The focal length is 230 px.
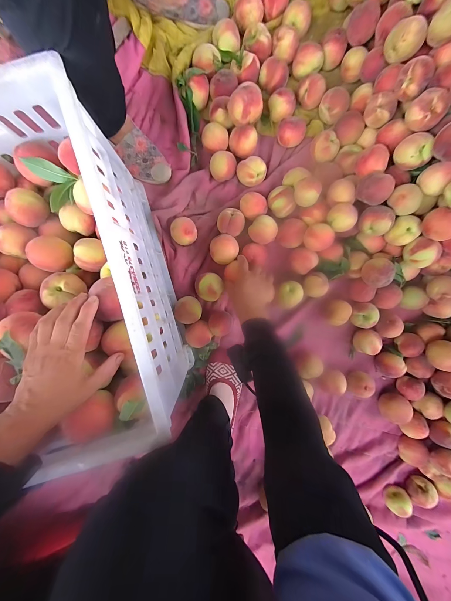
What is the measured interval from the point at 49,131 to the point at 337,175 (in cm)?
58.1

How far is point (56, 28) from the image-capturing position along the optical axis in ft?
0.803

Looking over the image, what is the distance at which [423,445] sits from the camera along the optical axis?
56.3 cm

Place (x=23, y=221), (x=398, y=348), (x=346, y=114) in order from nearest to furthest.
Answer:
(x=23, y=221) < (x=346, y=114) < (x=398, y=348)

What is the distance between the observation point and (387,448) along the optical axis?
60.7 cm

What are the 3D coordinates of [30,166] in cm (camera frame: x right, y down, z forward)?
(-30.8, -21.1, 35.9)

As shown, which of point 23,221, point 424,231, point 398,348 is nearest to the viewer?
point 23,221

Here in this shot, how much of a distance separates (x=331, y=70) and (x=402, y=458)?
3.281ft

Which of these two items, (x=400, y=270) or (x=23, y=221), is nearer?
(x=23, y=221)

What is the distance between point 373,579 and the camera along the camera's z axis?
15.0 centimetres

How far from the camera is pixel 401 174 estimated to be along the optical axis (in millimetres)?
480

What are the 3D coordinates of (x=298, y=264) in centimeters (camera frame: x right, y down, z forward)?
(17.9, -8.9, 55.9)

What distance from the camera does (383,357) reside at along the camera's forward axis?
0.579m

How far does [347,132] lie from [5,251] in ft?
2.413

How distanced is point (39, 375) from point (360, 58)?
2.834 ft

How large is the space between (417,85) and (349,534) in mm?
711

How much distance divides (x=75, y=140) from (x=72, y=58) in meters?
0.103

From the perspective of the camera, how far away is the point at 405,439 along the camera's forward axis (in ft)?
1.906

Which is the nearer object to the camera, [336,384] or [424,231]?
[424,231]

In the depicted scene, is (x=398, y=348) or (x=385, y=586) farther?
(x=398, y=348)

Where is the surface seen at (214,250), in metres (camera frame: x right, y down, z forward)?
(-0.026, -0.119, 0.534)

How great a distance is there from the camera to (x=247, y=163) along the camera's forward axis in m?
0.529

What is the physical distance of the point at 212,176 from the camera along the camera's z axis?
0.564 meters
